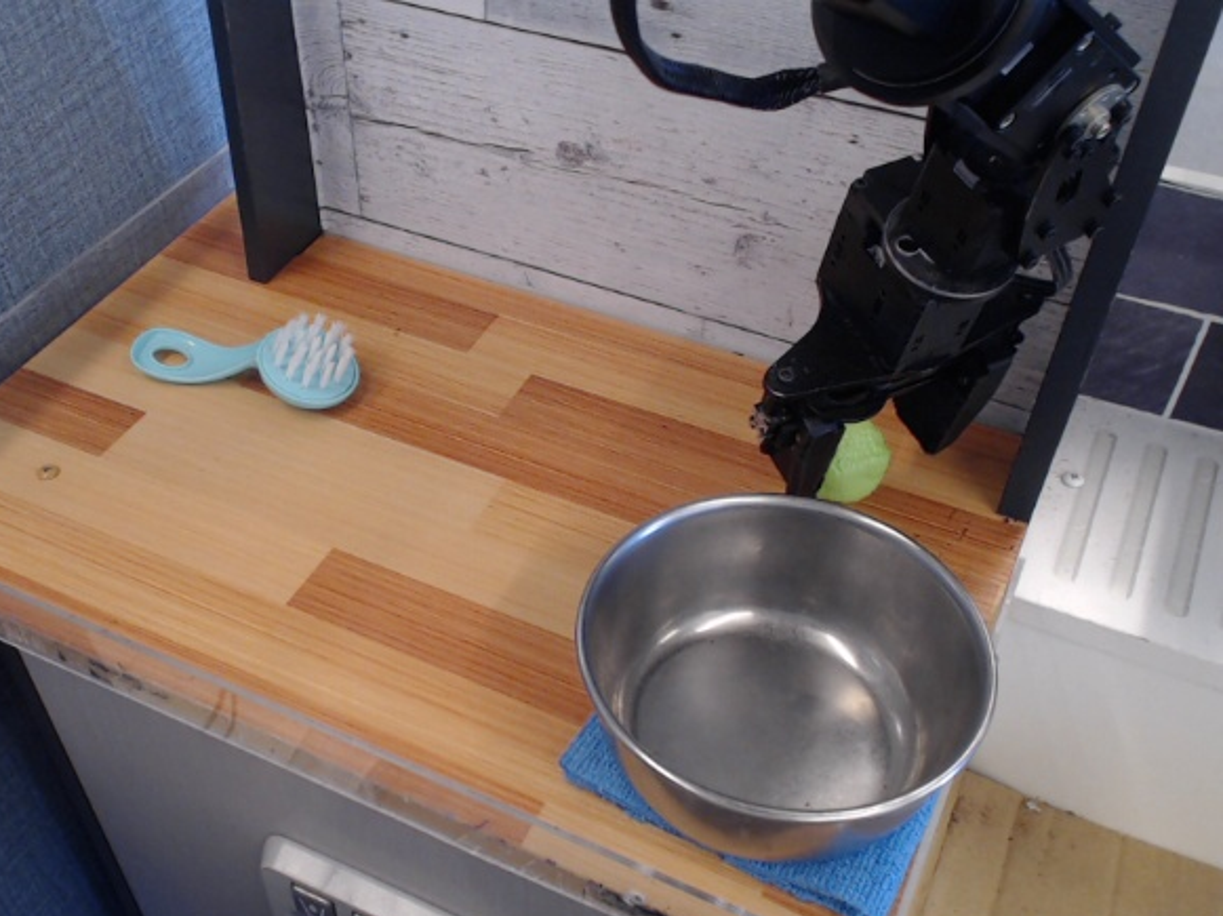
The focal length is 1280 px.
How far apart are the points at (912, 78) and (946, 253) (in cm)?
11.4
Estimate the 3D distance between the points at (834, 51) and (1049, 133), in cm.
7.5
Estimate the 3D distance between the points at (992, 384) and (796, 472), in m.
0.074
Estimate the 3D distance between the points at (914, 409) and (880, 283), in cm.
9.3
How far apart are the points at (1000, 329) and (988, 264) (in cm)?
6.0
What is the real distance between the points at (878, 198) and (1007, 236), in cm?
4.4
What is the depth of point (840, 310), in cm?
41.7
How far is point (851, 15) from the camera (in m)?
0.245
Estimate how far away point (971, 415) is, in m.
0.452
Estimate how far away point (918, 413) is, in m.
0.471
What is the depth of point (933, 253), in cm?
36.8
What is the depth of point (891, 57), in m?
0.257
